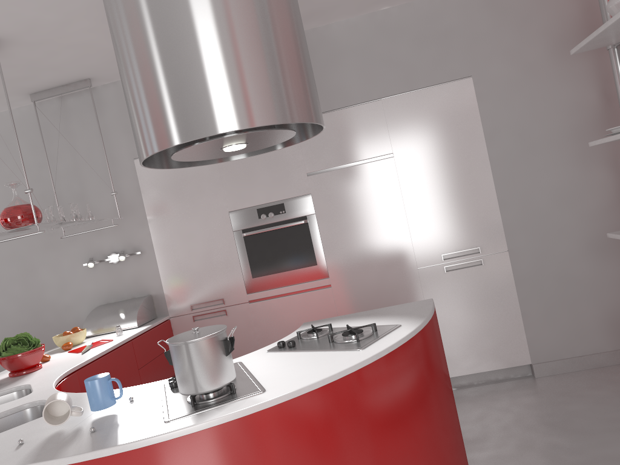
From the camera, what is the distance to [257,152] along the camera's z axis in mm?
2185

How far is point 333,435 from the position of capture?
5.27 feet

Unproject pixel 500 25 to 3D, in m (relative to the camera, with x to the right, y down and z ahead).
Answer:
(1.23, -1.34, 3.47)

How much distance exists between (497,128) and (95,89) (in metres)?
2.80

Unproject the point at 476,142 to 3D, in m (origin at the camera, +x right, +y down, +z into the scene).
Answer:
(1.10, -0.59, 3.53)

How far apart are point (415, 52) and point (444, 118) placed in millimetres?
473

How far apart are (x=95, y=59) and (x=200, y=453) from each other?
2731 mm

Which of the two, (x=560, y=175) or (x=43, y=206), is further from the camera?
(x=43, y=206)

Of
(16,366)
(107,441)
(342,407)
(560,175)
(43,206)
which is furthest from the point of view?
(43,206)

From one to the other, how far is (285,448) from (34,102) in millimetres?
3234

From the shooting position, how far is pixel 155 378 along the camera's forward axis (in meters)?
3.49

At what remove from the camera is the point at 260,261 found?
377cm

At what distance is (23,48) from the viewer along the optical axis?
9.69ft

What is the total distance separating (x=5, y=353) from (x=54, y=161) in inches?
66.3

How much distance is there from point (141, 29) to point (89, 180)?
8.44 feet

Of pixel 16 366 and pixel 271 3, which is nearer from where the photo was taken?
pixel 271 3

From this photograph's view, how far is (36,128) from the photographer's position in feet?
12.9

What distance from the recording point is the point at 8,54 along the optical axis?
2991mm

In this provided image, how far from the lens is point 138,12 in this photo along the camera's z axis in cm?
158

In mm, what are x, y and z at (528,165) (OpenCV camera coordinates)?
(1421, -436, 3496)

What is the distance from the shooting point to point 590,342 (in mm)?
3510

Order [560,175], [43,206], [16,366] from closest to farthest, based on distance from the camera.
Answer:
[16,366] → [560,175] → [43,206]
